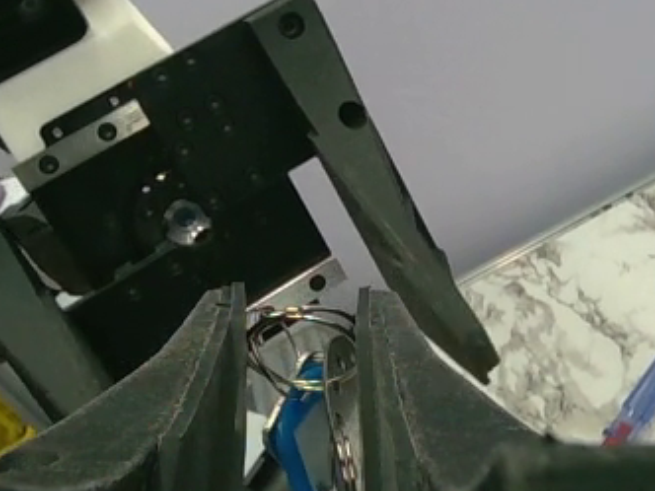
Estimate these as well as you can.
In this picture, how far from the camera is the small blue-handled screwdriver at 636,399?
It's 62.1 centimeters away.
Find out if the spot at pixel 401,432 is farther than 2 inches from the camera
yes
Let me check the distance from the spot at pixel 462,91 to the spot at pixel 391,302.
It's about 67.7 centimeters.
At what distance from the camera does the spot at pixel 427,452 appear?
It's about 7.2 centimeters away.
